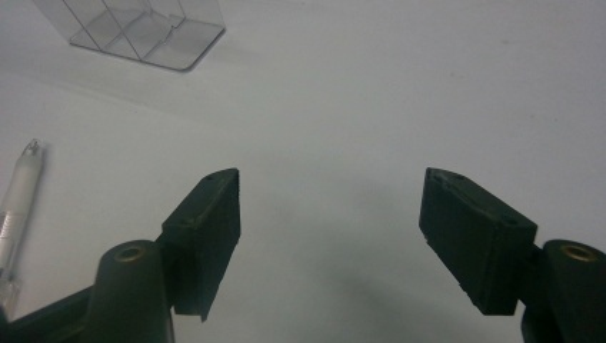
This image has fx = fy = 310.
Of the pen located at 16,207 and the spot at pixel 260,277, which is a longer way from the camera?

The pen located at 16,207 is farther.

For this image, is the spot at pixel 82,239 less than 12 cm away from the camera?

No.

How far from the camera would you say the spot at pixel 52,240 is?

Approximately 16.4 cm.

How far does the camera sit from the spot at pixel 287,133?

I'd say 19.0 cm.

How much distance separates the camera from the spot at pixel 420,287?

Roughly 13.5 cm from the viewpoint.

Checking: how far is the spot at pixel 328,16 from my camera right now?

I'd say 25.1 cm.

